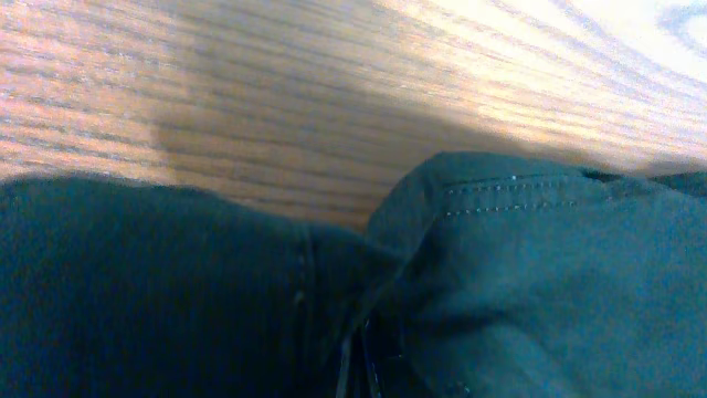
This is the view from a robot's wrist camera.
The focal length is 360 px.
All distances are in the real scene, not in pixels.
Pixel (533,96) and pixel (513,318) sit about 98 mm from each other.
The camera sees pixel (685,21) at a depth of 223 mm.
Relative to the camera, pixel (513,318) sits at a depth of 136 mm.
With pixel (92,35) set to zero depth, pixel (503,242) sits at 33 mm.
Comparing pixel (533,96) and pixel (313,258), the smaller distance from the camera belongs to pixel (313,258).
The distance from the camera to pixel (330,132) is 124 mm.
